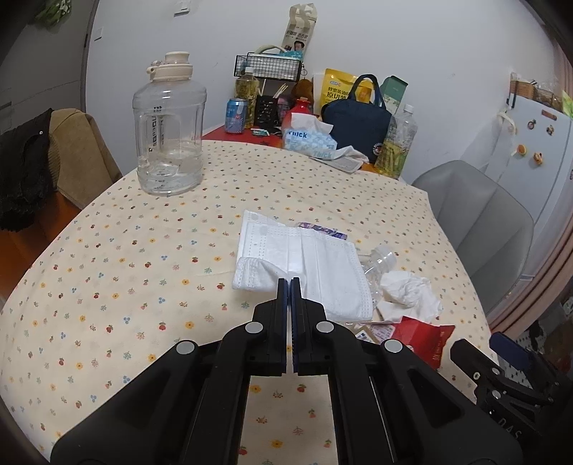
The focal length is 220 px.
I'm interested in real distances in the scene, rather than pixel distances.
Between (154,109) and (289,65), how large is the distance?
66.4 cm

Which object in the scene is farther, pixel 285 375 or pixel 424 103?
pixel 424 103

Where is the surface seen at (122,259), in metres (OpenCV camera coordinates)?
(-0.192, 0.036, 0.205)

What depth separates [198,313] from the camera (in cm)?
18.3

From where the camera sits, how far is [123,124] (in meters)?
0.949

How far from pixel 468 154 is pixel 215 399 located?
1.382 metres

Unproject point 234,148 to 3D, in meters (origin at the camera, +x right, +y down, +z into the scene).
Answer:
(-0.132, -0.206, 0.528)

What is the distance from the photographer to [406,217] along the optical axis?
0.415 meters

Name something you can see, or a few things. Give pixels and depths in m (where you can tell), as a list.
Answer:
- flowered tablecloth (126, 286): 0.180 m
- navy bag (357, 118): 0.594 m
- tissue box (308, 139): 0.543 m
- brown chair (78, 150)
- white face mask (322, 272): 0.149 m
- large clear water jug (169, 133)

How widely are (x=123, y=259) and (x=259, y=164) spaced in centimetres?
34.6

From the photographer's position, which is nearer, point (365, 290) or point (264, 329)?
point (264, 329)

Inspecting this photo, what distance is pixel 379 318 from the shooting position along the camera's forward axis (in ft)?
0.689

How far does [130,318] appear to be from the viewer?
156 millimetres

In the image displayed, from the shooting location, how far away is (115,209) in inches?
10.43

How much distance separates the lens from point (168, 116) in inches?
9.89

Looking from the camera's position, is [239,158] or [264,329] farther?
[239,158]

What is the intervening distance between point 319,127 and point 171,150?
40.6 centimetres

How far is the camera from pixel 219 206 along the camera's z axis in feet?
1.055
